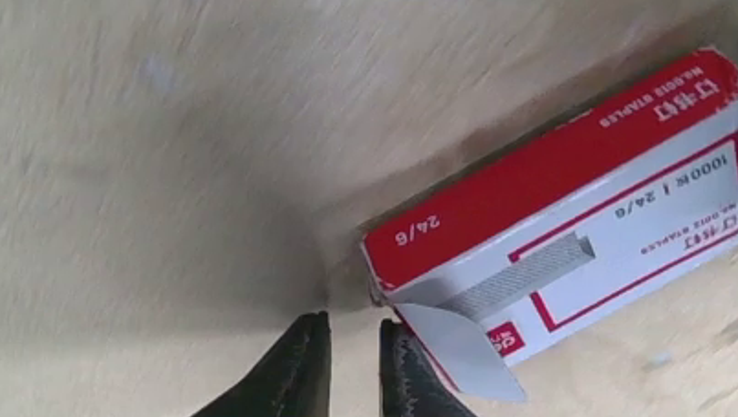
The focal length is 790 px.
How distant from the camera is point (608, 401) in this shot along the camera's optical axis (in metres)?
0.22

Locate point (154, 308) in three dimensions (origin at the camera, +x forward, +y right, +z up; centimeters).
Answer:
(13.9, -3.7, -1.7)

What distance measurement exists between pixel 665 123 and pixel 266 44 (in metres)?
0.07

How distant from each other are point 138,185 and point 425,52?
0.05 metres

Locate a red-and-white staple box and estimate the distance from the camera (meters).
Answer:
(579, 214), 0.131 meters

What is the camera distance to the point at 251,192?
0.13 metres

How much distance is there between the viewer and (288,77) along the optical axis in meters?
0.11

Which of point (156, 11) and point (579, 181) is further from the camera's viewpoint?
point (579, 181)

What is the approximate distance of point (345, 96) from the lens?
118mm

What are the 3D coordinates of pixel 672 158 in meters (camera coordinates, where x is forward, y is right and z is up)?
(0.128, 0.050, 0.008)

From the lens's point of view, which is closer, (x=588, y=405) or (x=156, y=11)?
(x=156, y=11)

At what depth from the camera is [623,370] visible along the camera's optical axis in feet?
0.69

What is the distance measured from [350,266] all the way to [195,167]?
0.04 meters

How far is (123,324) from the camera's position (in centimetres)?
13.9

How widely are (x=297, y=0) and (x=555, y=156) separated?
0.171 ft

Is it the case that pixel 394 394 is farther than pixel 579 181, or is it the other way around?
pixel 579 181

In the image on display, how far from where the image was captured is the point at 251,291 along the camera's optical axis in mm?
143

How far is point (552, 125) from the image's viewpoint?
5.34 inches
